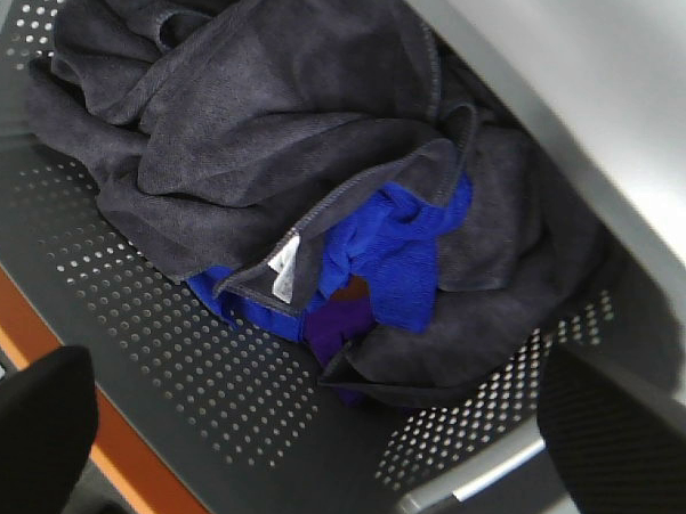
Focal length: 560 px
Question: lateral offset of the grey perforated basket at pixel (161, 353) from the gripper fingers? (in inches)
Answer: Left: 3.8 inches.

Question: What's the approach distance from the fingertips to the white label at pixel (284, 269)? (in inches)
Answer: About 7.1 inches.

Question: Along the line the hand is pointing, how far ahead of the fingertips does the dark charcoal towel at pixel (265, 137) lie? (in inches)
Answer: About 8.5 inches.

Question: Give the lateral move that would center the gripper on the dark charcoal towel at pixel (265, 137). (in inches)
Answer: Left: 1.1 inches.

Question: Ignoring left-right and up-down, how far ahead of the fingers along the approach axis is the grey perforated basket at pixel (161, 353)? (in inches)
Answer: About 8.2 inches.

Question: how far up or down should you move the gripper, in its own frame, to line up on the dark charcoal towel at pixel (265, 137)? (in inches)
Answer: Up: 0.5 inches.

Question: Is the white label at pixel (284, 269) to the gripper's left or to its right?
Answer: Left.

